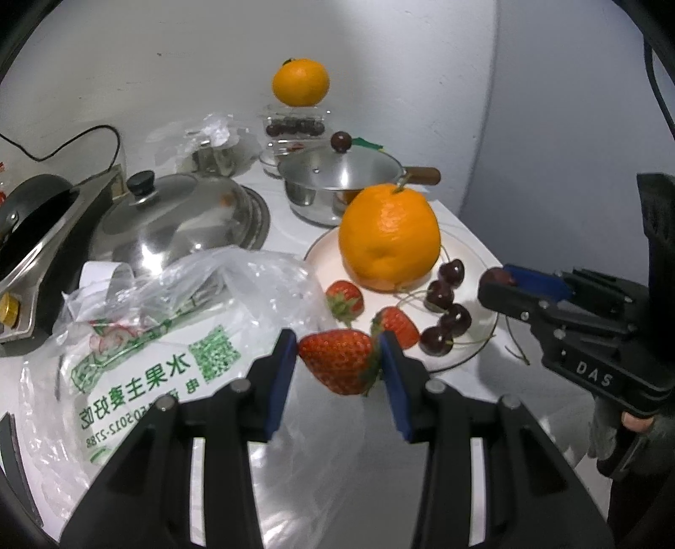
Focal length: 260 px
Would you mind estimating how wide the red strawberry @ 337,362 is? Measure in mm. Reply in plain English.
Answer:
Measured across, the red strawberry @ 337,362 comes to 33 millimetres.
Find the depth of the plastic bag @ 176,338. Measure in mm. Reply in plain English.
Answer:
The depth of the plastic bag @ 176,338 is 204 millimetres.
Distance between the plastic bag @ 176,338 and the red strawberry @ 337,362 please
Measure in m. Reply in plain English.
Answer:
The distance from the plastic bag @ 176,338 to the red strawberry @ 337,362 is 0.182 metres.
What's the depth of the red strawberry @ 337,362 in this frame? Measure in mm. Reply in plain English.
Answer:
The red strawberry @ 337,362 has a depth from the camera of 103 millimetres.
